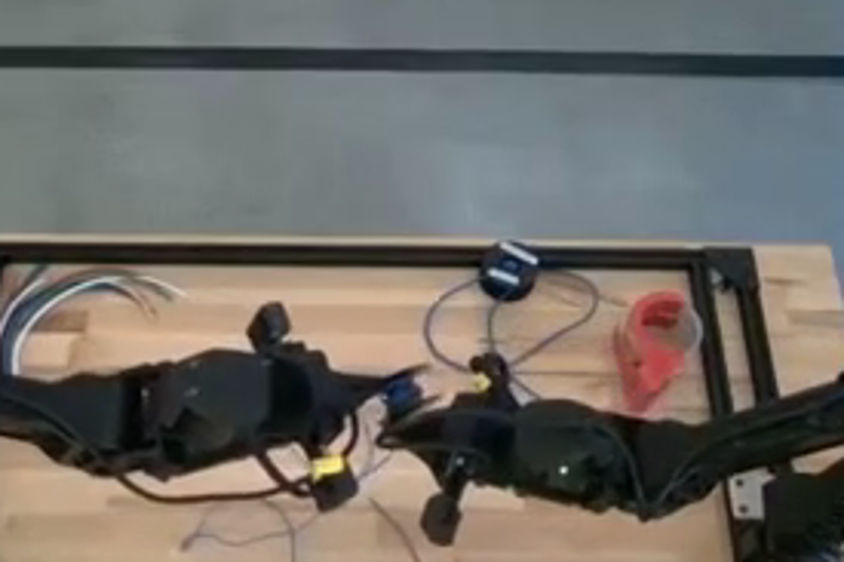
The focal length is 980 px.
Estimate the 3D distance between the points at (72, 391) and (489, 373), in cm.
38.0
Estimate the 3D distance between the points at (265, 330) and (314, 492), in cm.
14.5
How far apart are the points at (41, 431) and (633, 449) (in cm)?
48.9
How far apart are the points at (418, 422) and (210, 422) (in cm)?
27.6
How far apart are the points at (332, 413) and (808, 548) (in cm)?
47.4
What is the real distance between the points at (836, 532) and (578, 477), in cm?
28.0
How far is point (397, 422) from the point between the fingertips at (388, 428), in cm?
1.4
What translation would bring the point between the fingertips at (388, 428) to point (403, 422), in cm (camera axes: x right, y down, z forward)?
1.4, -0.6, -1.2
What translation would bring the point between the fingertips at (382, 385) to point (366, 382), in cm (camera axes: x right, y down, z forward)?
-1.4, -0.2, -1.5
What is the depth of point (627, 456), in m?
0.844
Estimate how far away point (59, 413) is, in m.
0.741
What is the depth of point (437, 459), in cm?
89.5
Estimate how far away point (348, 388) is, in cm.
86.5
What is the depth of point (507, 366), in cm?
91.8
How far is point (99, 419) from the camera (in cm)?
75.1
